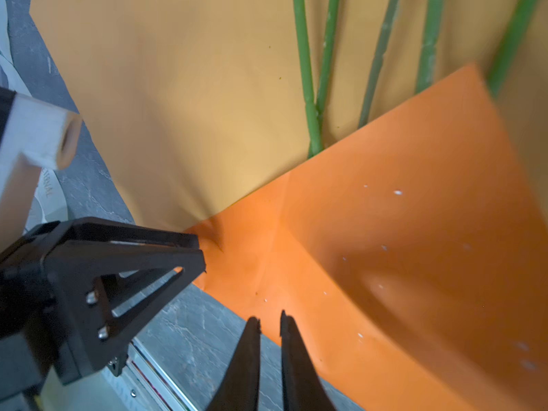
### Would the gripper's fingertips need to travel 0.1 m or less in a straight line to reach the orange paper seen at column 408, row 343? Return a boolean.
True

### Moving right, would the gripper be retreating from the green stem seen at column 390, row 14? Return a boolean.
False

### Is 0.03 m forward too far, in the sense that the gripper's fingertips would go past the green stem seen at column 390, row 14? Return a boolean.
False

